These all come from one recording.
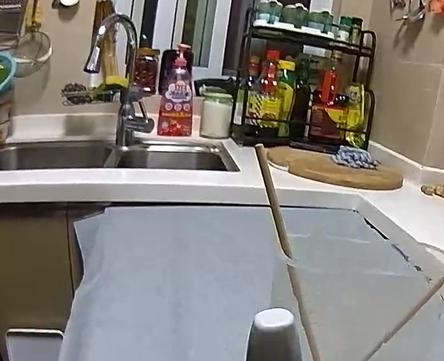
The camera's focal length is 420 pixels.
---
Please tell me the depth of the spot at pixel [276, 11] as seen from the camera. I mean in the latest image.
Roughly 1154 millimeters.

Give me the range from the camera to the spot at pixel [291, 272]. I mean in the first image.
Roughly 273 millimeters.

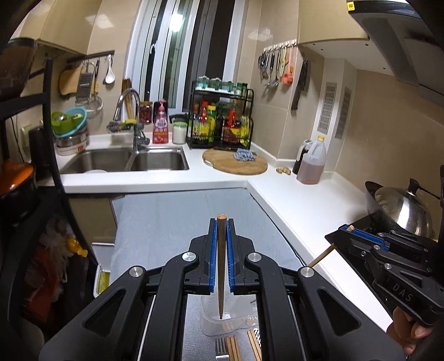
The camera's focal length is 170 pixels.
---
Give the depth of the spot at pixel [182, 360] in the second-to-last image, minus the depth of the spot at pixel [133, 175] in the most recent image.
-250 millimeters.

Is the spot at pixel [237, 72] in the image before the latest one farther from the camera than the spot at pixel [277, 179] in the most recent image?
Yep.

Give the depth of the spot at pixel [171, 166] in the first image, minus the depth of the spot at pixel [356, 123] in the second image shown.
479 millimeters.

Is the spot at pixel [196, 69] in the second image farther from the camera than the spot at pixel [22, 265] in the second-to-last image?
Yep.

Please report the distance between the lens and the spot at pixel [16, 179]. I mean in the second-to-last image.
Roughly 766 millimeters.

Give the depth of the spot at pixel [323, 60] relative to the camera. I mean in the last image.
Roughly 653 millimeters.

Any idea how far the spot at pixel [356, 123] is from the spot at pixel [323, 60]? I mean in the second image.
Roughly 404 millimeters.

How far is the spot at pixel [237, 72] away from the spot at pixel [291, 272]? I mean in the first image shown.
Roughly 1110 millimeters.

